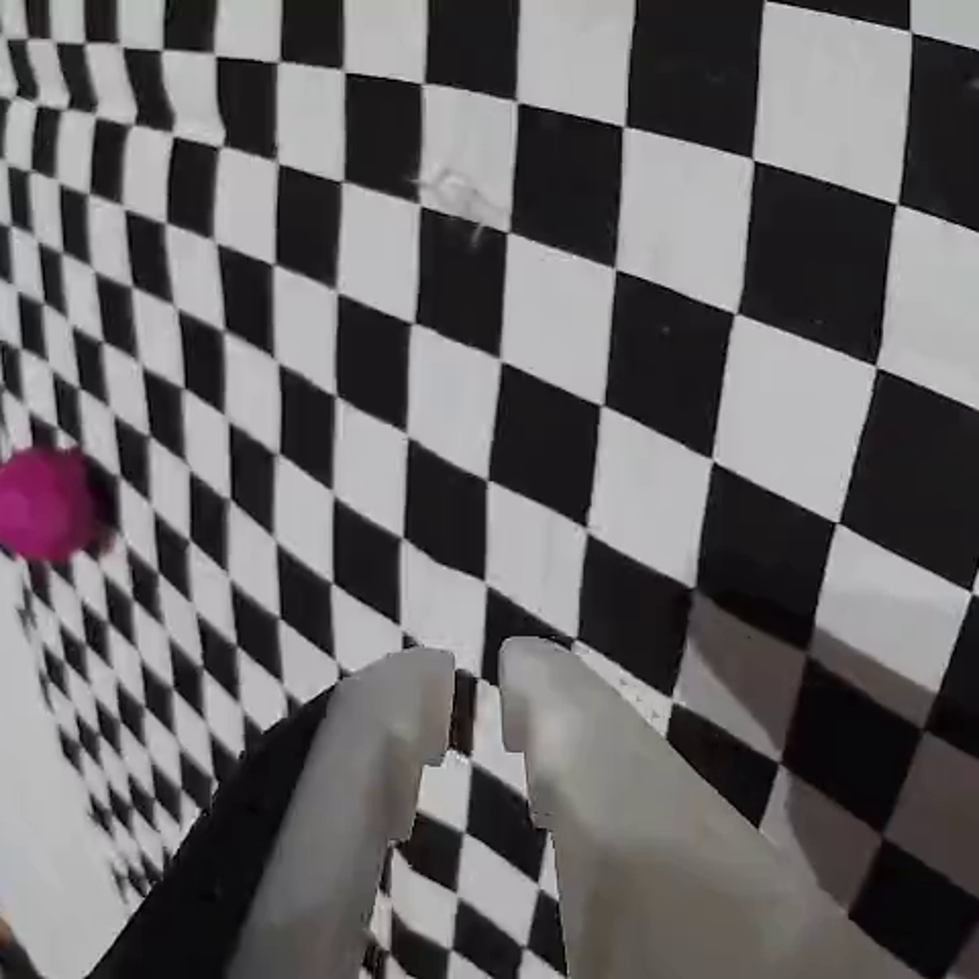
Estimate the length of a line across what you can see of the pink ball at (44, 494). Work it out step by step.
Real size ≈ 3.1 cm
Opposite edges: (44, 449), (44, 559)
Size in pixels = 559 - 449 = 110 px
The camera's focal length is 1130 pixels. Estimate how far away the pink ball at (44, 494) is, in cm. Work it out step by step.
Distance = focal length * real size / size in pixels = 1130 * 3.1 / 110 = 31.8 cm
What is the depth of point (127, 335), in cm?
26.6
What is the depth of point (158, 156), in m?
0.23
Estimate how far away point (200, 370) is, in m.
0.24
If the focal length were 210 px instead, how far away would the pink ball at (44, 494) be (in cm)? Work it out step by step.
Distance = focal length * real size / size in pixels = 210 * 3.1 / 110 = 5.9 cm
